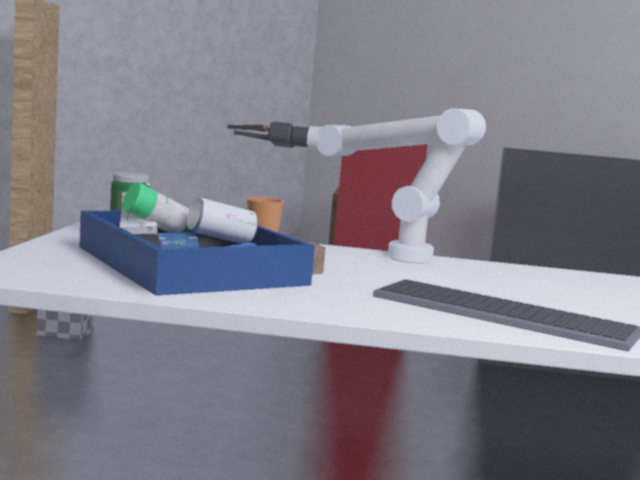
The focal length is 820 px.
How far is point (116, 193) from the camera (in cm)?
171.1
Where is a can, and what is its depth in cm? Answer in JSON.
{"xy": [222, 221], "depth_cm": 154.1}
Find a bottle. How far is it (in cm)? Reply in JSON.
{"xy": [156, 208], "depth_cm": 155.1}
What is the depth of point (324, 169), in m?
5.208
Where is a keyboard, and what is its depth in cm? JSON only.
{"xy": [513, 314], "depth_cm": 134.3}
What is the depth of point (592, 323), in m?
1.330
